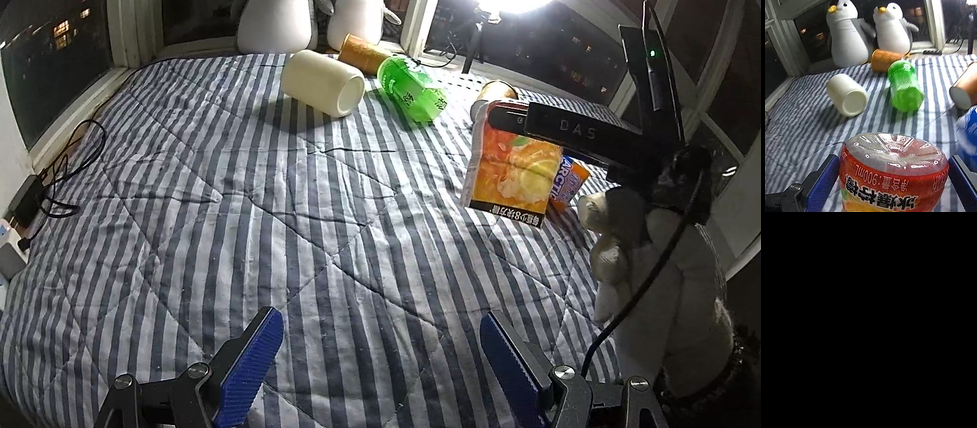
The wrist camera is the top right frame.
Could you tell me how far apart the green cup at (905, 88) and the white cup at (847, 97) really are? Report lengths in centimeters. 11.8 cm.
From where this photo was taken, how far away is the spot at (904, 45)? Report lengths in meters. 0.512 m.
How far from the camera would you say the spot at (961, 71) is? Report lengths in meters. 0.359 m.
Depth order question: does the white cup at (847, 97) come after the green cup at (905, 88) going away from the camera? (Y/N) Y.
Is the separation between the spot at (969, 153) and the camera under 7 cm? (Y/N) N.
